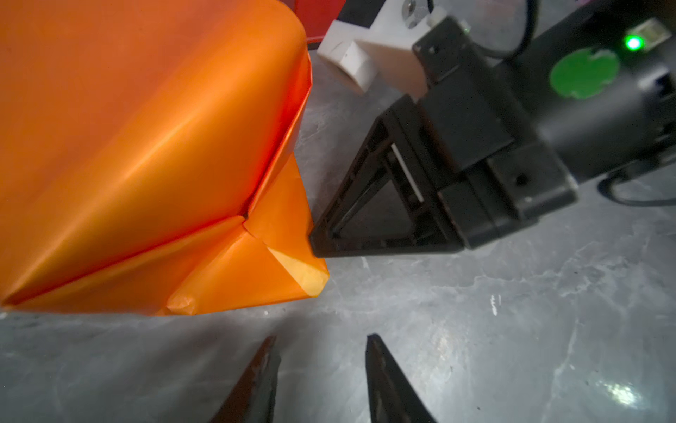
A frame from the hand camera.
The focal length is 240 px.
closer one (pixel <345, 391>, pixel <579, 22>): Pixel <579, 22>
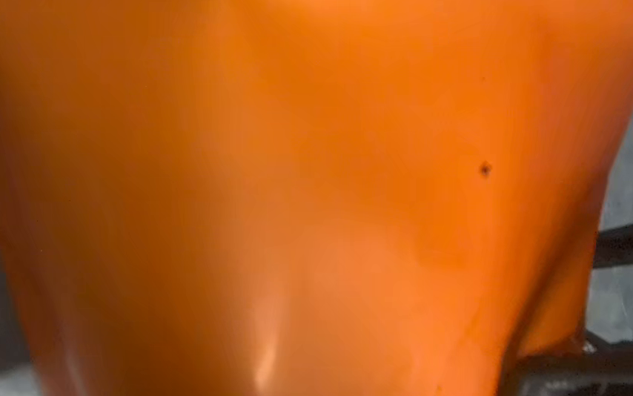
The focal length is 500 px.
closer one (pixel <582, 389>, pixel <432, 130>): Pixel <432, 130>
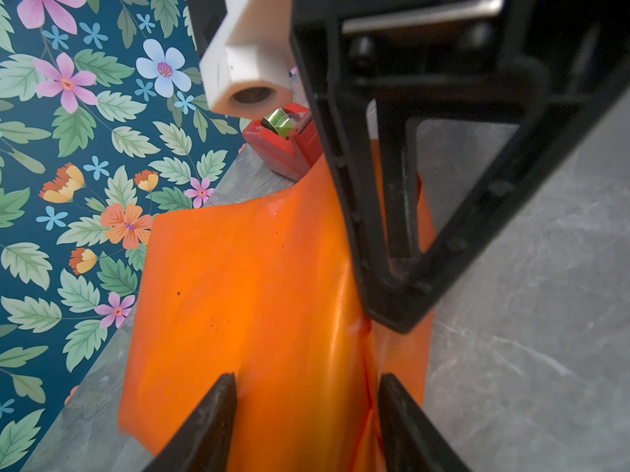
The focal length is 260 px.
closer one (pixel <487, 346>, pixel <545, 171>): Pixel <545, 171>
